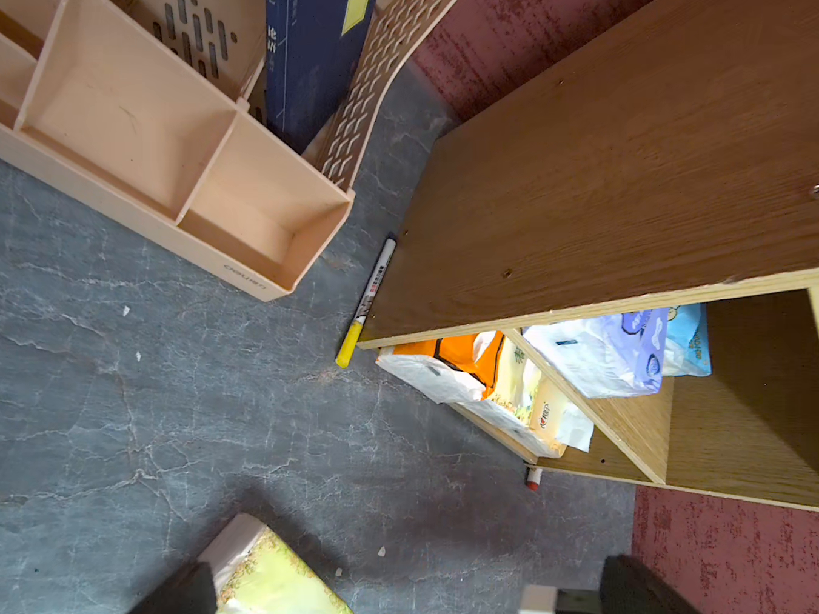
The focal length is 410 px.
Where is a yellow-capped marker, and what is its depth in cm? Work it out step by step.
Position in the image: (363, 308)
Edge pixels: (340, 366), (393, 238)
Span in the image = sqrt((393 - 340)**2 + (366 - 238)**2) = 139 px
Physical span ~ 13.7 cm
Distance = focal length * physical span / span in the image = 410 * 13.7 / 139 = 40.4 cm
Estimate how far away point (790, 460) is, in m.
0.367
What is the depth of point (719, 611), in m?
0.689
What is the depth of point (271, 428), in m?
0.332
